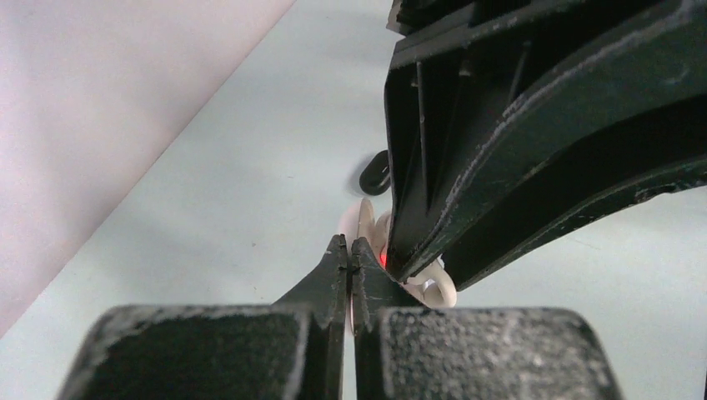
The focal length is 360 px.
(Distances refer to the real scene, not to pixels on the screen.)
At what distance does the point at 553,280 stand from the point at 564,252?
0.034m

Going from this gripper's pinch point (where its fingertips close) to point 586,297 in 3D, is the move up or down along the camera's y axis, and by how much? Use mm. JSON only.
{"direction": "down", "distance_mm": 75}

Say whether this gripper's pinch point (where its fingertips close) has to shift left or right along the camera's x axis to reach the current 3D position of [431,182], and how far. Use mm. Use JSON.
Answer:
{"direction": "right", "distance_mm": 26}

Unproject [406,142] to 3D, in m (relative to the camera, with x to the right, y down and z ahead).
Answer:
(0.019, -0.021, 0.134)

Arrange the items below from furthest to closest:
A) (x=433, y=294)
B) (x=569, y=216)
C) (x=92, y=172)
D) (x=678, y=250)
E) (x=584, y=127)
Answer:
(x=92, y=172)
(x=678, y=250)
(x=433, y=294)
(x=569, y=216)
(x=584, y=127)

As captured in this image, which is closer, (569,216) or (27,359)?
(569,216)

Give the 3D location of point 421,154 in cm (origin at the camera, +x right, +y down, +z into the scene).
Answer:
(2.3, -1.6, 12.9)

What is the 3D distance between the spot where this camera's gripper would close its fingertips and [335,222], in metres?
0.295

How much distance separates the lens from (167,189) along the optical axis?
532 mm

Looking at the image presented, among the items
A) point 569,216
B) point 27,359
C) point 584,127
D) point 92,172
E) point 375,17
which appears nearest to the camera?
point 584,127

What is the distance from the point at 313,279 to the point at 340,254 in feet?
0.077

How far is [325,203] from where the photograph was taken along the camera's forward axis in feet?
1.512

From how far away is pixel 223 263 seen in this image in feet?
1.468

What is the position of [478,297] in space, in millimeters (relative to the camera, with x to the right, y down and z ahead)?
(124, 99, 364)

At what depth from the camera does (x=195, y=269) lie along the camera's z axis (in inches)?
17.74

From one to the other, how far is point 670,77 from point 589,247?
0.372 meters

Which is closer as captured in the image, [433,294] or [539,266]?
[433,294]

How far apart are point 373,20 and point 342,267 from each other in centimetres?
63.0

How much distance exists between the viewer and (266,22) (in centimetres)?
68.6

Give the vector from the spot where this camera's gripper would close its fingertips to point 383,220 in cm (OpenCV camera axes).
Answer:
(1.3, -1.0, 0.9)

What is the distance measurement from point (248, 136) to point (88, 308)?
1.025 ft

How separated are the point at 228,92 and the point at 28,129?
0.278 m

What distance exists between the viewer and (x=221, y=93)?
0.622 metres

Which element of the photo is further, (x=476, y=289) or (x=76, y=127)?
(x=76, y=127)

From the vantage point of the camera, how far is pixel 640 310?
0.329 meters

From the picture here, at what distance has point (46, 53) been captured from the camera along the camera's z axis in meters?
0.421

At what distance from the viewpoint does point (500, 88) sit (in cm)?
9.4
